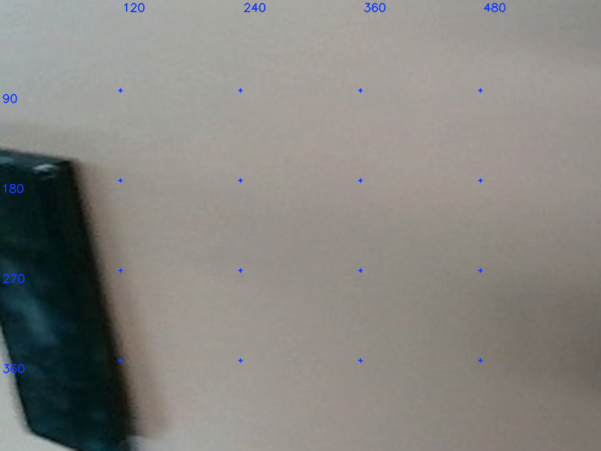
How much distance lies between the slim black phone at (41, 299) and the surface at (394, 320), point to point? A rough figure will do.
around 188 mm
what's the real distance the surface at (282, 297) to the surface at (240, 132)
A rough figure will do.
around 69 mm
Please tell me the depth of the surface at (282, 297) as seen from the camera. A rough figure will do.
around 339 mm
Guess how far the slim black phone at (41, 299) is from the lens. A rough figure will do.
around 413 mm
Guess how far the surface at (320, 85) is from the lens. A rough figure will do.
around 290 mm
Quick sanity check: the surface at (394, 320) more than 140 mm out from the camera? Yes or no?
yes
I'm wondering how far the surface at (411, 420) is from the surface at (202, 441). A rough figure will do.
around 127 mm
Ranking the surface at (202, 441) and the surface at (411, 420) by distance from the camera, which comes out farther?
the surface at (202, 441)
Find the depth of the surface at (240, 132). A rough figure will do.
around 318 mm
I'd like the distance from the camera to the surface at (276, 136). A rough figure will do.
around 309 mm
